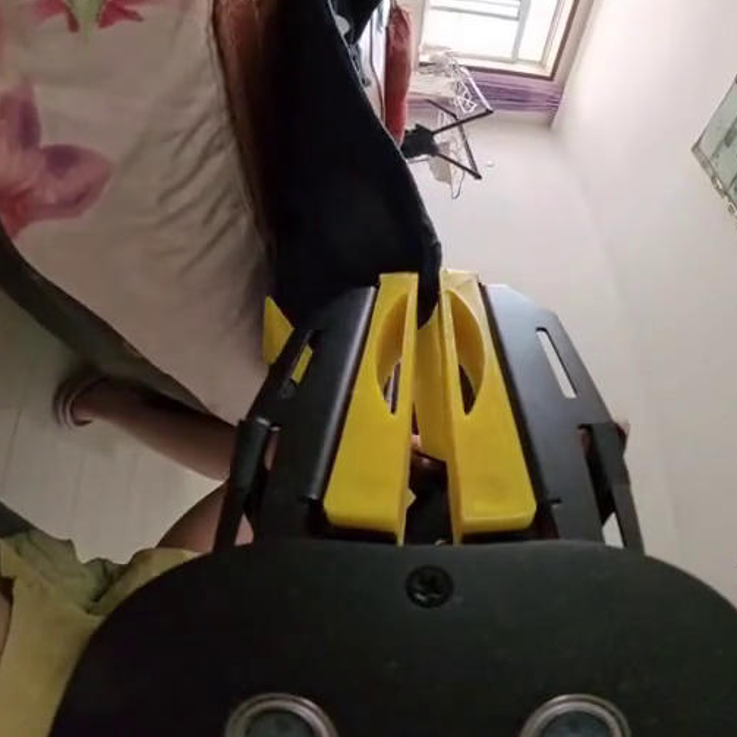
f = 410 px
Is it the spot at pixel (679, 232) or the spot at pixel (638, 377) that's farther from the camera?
Comparing the spot at pixel (679, 232) with the spot at pixel (638, 377), the object at greater depth is the spot at pixel (638, 377).
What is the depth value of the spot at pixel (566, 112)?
In this image, the depth of the spot at pixel (566, 112) is roughly 4.63 m.
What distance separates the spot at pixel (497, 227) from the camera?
The range from the camera to the spot at pixel (497, 227) is 4.50 m.
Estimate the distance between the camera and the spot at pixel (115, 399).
In camera coordinates, the spot at pixel (115, 399) has a depth of 0.89 m.
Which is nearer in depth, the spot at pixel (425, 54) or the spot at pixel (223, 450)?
Of the two, the spot at pixel (425, 54) and the spot at pixel (223, 450), the one nearest the camera is the spot at pixel (223, 450).
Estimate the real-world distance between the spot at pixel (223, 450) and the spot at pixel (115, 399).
The distance of the spot at pixel (223, 450) from the spot at pixel (115, 399) is about 0.34 m.
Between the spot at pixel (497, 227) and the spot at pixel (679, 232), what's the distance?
From the spot at pixel (497, 227) to the spot at pixel (679, 232) it is 2.12 m.
